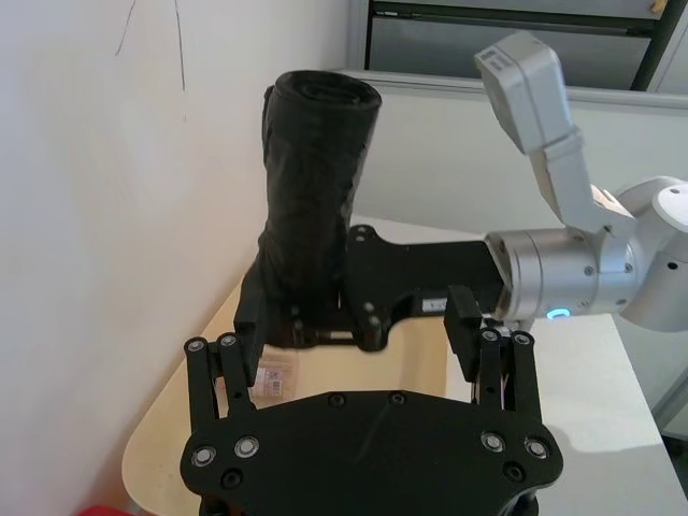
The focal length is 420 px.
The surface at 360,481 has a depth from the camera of 9.5 cm.
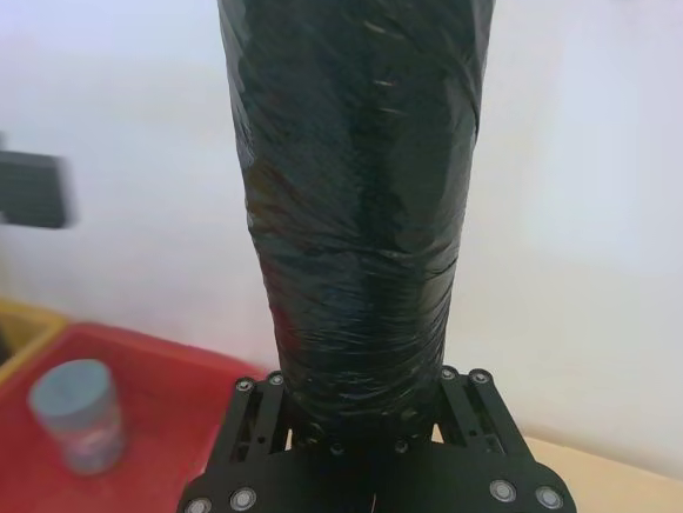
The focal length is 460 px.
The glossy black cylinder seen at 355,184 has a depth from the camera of 8.0 cm.
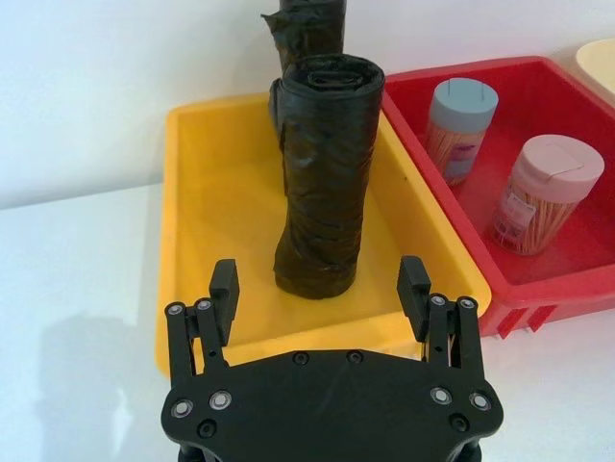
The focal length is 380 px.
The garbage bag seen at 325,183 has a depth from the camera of 19.8 cm.
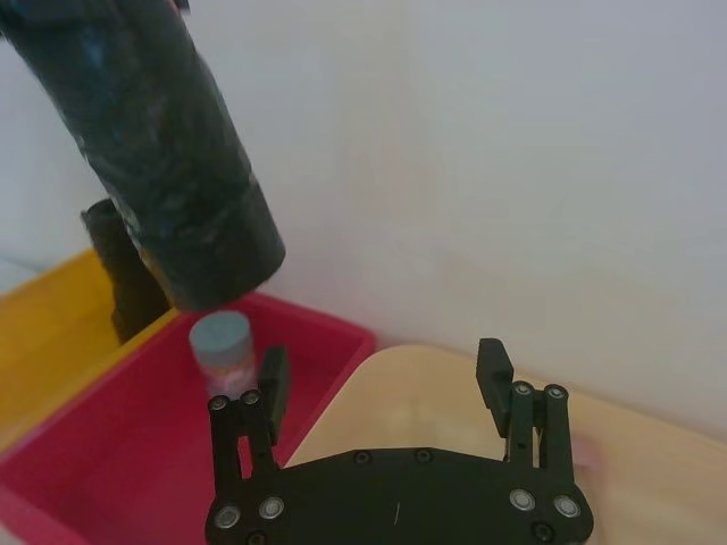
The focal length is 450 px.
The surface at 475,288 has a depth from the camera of 33.8 cm.
